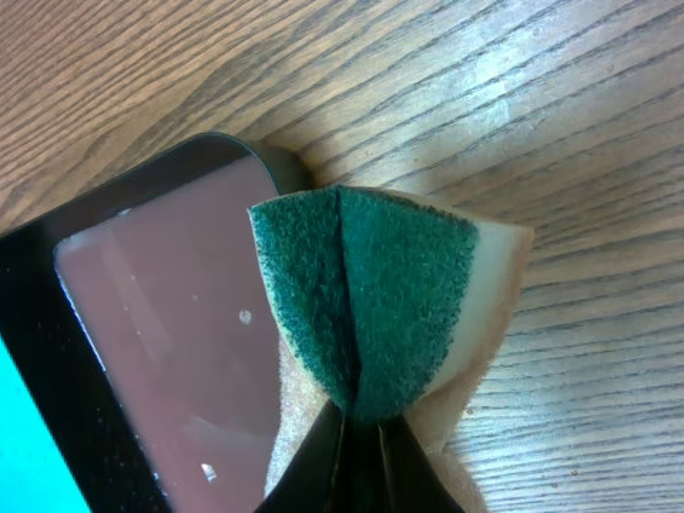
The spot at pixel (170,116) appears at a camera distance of 22 centimetres.
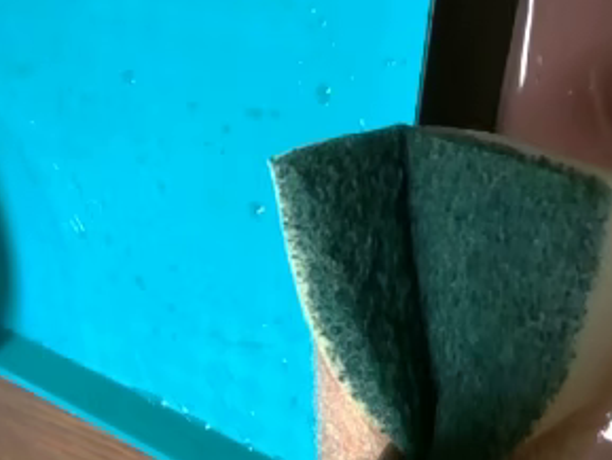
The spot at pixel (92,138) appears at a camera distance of 30 centimetres.
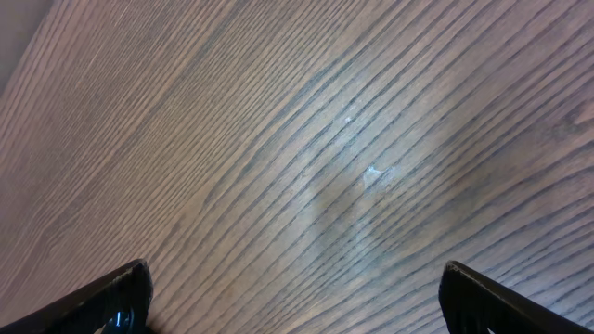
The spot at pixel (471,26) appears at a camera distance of 17 centimetres.
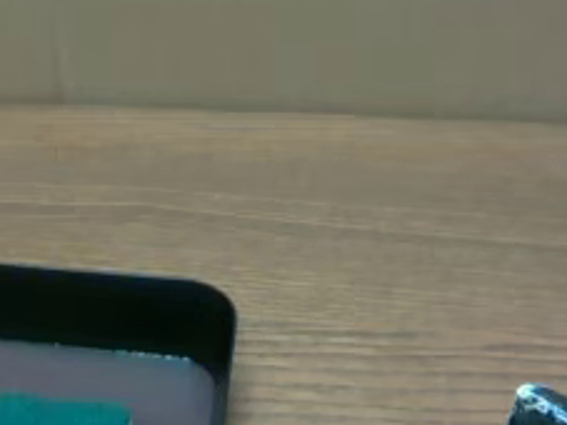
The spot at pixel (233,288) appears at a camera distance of 43 centimetres.
